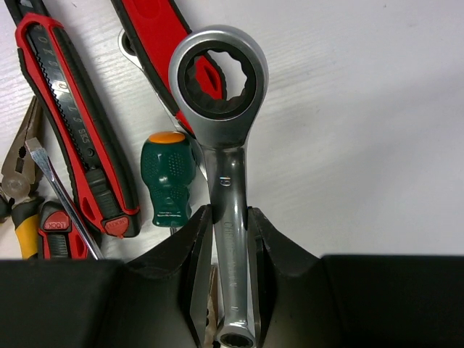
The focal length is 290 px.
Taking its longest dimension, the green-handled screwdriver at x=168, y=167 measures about 6.0 centimeters.
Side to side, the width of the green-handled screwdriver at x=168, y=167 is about 2.8 centimeters.
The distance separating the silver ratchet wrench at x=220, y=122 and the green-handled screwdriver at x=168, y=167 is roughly 6.6 centimeters.
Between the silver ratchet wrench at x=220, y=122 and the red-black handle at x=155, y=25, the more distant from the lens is the red-black handle.
